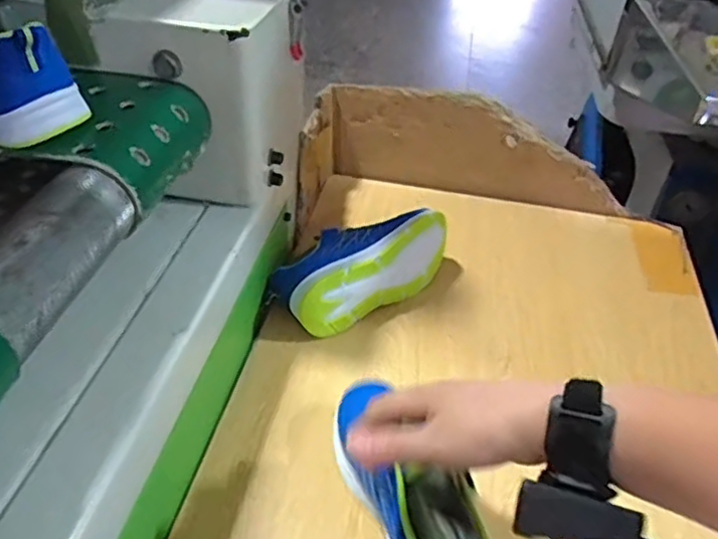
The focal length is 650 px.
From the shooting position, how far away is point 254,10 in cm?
53.1

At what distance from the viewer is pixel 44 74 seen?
16.54 inches

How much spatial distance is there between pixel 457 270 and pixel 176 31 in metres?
0.400

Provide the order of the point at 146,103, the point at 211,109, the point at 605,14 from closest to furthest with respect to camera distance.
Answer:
the point at 146,103 < the point at 211,109 < the point at 605,14

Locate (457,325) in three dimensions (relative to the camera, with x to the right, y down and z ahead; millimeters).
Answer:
(104, 59, 682)

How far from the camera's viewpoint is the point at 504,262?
763 mm

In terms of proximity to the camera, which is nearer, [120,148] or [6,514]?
[6,514]

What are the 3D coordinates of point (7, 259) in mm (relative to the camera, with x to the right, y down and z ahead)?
(-194, -5, 356)

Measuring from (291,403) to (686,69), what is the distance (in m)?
0.683

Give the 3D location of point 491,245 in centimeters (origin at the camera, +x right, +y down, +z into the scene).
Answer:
(15.9, -2.8, 77.7)

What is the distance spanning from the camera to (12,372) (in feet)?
1.076

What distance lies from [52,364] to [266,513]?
0.198 metres

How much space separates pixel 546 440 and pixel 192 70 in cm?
38.9

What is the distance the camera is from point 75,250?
0.387 m

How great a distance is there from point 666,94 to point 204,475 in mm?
796

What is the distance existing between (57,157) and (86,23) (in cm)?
15.2

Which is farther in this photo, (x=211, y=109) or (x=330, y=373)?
(x=330, y=373)

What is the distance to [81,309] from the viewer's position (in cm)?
48.4

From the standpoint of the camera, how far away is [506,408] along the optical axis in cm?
39.3

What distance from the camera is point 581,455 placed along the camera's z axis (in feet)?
1.209

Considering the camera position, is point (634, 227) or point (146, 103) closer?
point (146, 103)

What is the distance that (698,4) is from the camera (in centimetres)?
88.2

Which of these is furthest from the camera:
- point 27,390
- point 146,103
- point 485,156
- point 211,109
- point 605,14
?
point 605,14
